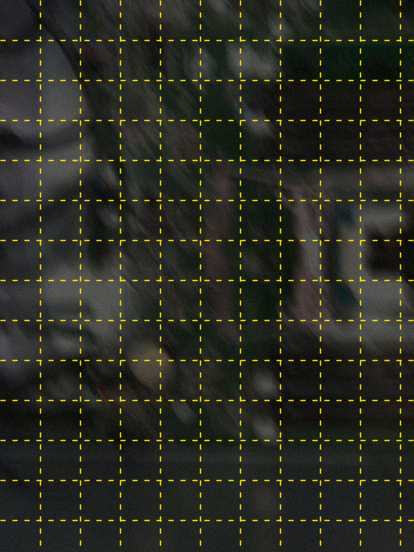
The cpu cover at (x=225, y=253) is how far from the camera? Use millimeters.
200 mm
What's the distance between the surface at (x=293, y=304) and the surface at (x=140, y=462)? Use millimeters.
101 mm
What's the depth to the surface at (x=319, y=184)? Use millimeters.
191 mm
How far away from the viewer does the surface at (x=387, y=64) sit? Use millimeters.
172 mm
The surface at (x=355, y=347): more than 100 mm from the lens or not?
Yep
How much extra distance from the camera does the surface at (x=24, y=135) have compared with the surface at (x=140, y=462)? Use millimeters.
33 mm
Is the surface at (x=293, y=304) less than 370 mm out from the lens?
Yep
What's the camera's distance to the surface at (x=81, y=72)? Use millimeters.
196 mm
